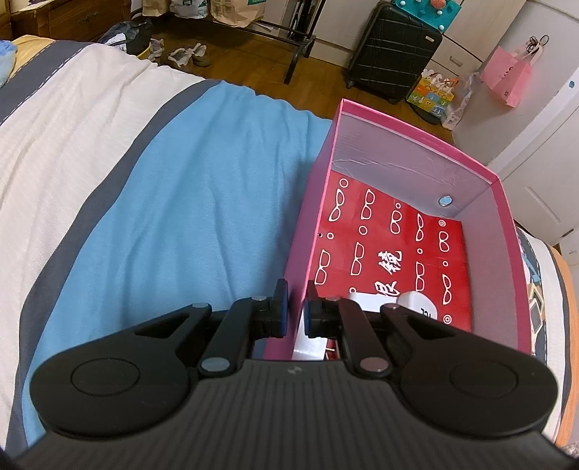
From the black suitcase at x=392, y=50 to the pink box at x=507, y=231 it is 125.0 centimeters.
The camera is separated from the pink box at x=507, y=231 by 21.3 centimeters.
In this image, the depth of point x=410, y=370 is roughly 5.4 centimeters.
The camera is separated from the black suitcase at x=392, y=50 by 107.5 centimeters.
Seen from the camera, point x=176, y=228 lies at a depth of 23.6 centimeters.
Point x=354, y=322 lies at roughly 8.2 centimeters from the camera.
